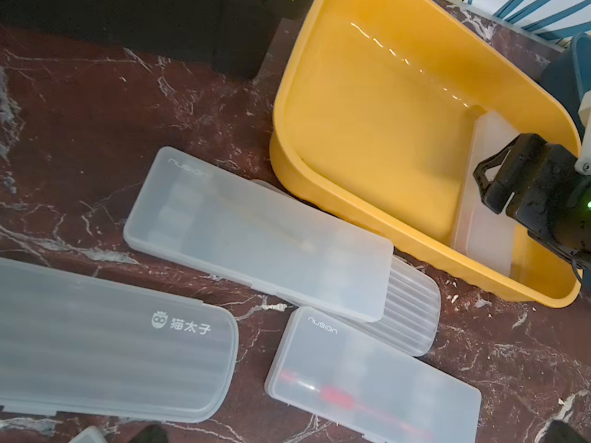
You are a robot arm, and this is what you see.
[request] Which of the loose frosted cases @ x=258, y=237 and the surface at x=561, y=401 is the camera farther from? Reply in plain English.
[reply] That's the surface at x=561, y=401.
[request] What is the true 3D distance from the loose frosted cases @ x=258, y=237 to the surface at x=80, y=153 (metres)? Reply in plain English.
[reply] Best guess: 0.144 meters.
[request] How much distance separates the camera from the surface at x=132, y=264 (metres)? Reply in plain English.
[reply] Approximately 0.298 meters.
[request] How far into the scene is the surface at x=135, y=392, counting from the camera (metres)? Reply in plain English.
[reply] I'd say 0.264 meters.
